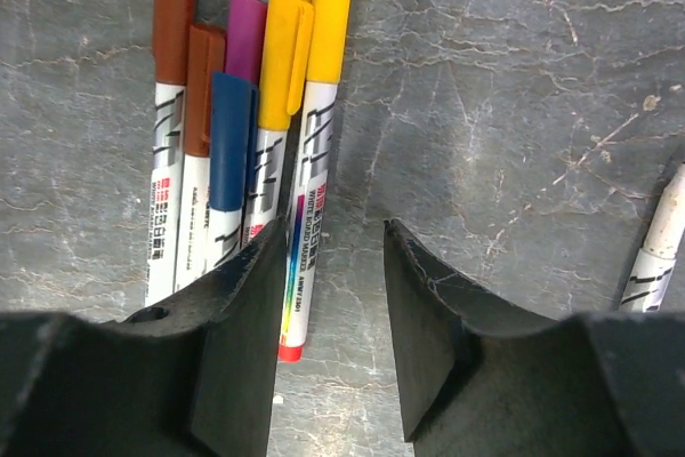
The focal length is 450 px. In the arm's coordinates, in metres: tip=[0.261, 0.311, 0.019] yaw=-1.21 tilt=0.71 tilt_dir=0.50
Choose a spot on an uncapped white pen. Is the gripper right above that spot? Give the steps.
Uncapped white pen: at (660, 240)
Going straight down, the gripper lands at: (337, 229)
Error right in the image: about 0.102 m
Error up in the image: about 0.001 m
Image right, in the arm's axes = (cos(yaw), sin(yaw)) = (cos(-1.21), sin(-1.21)) = (0.353, -0.936)
Image up, in the arm's axes = (-sin(yaw), cos(yaw)) = (0.936, 0.353)
Move = error right * image right + error up * image up = 0.102 * (0.353, -0.936) + 0.001 * (0.936, 0.353) = (0.037, -0.095) m
New position = tip + move = (0.261, 0.311) + (0.037, -0.095) = (0.298, 0.216) m
Length of the move = sqrt(0.037^2 + (-0.095)^2) = 0.102 m
Lined up (within 0.02 m)? 0.102 >= 0.02, so no
